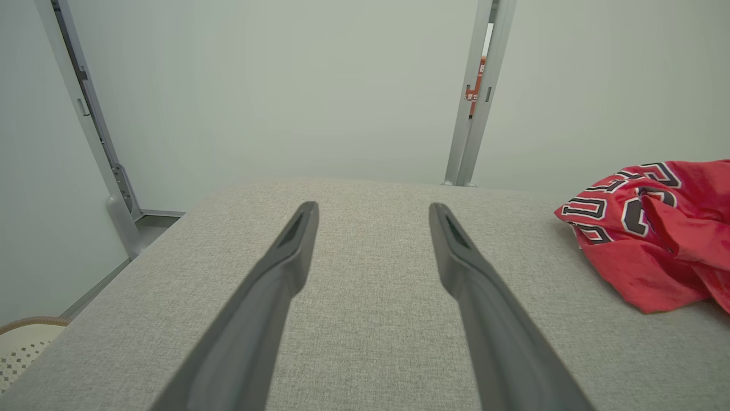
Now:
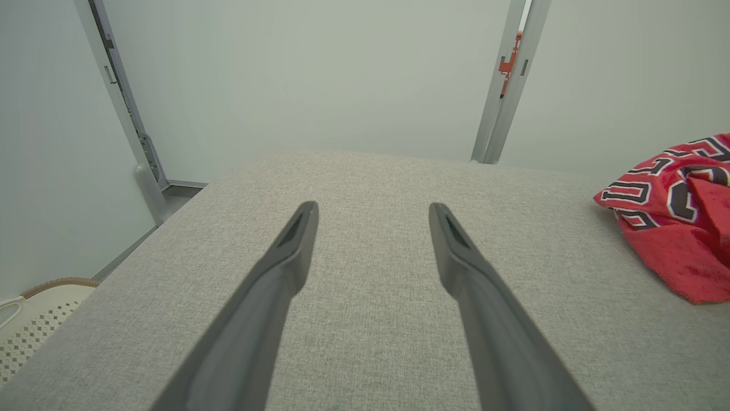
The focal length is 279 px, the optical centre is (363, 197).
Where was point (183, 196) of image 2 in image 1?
[158, 225]
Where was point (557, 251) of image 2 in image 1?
[519, 269]
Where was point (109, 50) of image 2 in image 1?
[83, 81]
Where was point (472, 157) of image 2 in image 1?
[445, 180]
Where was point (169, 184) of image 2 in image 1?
[143, 213]
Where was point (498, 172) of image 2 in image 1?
[466, 194]
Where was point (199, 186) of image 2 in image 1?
[176, 215]
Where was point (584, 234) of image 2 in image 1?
[544, 251]
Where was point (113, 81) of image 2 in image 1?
[86, 113]
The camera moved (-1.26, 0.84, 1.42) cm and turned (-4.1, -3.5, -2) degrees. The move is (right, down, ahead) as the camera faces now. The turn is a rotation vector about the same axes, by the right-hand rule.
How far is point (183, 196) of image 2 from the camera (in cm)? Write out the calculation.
In image 1: (158, 225)
Lens distortion: small
Corrected for the turn = (158, 225) rotated by (4.1, 3.5, 2) degrees = (183, 198)
Shift in y = 198 - 196 = 2 px, too small to triangulate
Depth by eye ≈ 92.5 cm
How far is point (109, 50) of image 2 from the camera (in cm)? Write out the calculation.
In image 1: (83, 81)
Lens distortion: too large to triangulate
Depth by eye ≈ 68.3 cm
